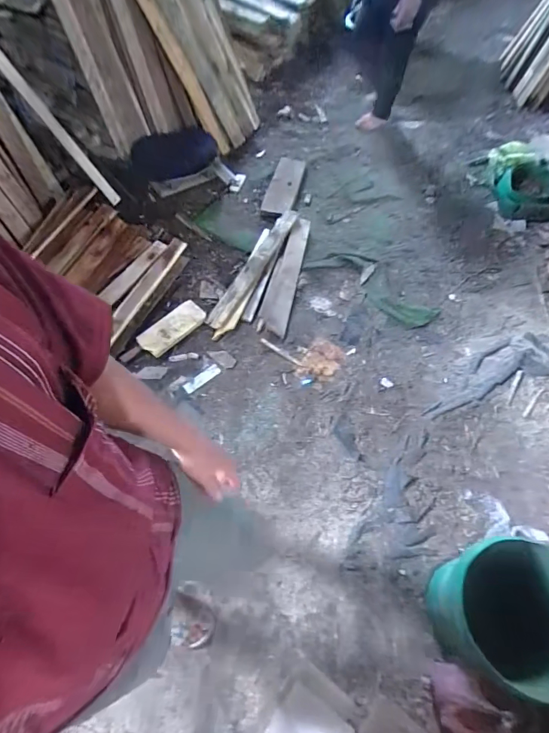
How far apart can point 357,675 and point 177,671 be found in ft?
1.62

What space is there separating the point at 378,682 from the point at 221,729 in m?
0.43

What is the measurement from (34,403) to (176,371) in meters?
1.35

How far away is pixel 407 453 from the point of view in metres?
1.40

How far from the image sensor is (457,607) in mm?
1063

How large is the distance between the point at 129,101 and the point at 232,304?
1.14 m

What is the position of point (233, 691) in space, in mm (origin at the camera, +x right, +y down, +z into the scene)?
(-111, 877, 1055)

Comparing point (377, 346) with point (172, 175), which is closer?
point (377, 346)

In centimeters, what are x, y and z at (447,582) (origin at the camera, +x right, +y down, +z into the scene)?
(49.1, 61.5, 111.0)

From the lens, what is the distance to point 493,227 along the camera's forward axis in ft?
6.61

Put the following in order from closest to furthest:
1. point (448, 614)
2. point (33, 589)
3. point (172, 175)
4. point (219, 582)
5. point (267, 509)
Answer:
point (33, 589), point (448, 614), point (219, 582), point (267, 509), point (172, 175)

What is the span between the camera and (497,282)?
182.5 centimetres

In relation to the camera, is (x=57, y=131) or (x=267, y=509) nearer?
(x=267, y=509)

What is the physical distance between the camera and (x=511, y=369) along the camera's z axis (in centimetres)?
154.3

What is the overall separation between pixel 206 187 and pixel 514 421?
70.59 inches

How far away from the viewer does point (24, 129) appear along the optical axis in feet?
5.59

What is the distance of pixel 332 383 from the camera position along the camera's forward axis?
1.58 meters

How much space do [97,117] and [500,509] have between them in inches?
92.99

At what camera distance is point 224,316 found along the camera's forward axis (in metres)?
1.72

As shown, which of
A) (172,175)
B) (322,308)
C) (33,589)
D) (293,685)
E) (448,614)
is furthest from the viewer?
(172,175)

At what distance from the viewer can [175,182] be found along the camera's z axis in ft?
6.73

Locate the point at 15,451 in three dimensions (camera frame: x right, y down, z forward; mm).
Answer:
(-151, 50, 228)

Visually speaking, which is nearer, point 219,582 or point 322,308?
point 219,582
